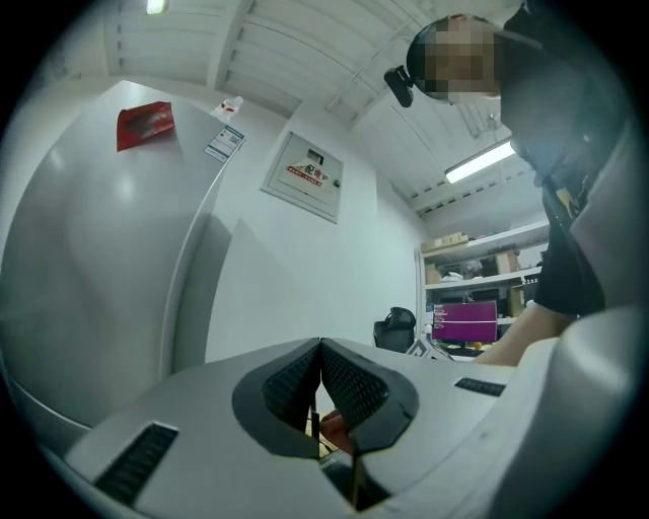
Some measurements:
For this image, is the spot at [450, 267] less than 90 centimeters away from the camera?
No.
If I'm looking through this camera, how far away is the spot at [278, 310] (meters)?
Around 0.628 meters.
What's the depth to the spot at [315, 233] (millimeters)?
Around 808 millimeters.
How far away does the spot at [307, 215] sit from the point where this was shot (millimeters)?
Around 800 millimeters.
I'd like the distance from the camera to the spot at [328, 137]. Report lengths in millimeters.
Around 1052 millimeters.
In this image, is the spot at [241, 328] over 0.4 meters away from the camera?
Yes.
